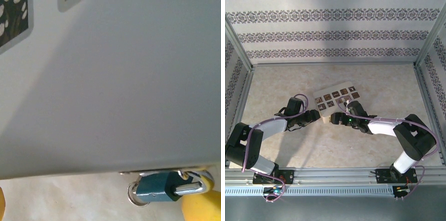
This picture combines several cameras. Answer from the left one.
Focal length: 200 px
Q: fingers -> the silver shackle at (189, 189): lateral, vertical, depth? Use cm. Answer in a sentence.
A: Shift 3.3 cm right, 2.2 cm up and 1.8 cm back.
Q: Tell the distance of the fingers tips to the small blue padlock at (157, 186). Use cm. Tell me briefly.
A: Close to 3.5 cm.
